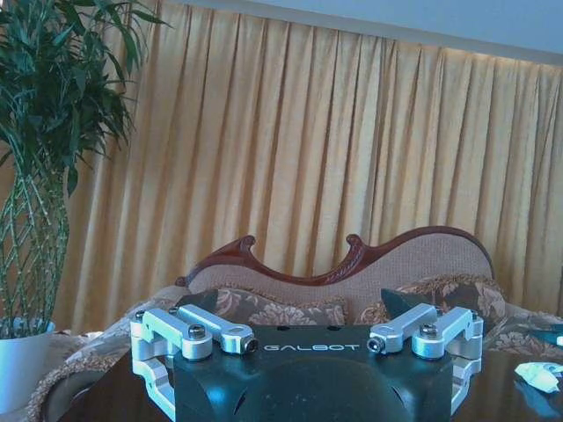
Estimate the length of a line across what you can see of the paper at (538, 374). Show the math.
Actual span ≈ 4.3 cm
Opposite edges: (538, 362), (538, 389)
Span in pixels = 389 - 362 = 27 px
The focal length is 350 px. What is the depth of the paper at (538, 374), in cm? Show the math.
Depth = focal length * actual span / span in pixels = 350 * 4.3 / 27 = 55.7 cm
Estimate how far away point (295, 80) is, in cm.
237.2
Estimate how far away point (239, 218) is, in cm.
234.2
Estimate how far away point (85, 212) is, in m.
2.264
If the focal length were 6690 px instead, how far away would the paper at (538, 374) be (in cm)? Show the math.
Depth = focal length * actual span / span in pixels = 6690 * 4.3 / 27 = 1065.4 cm
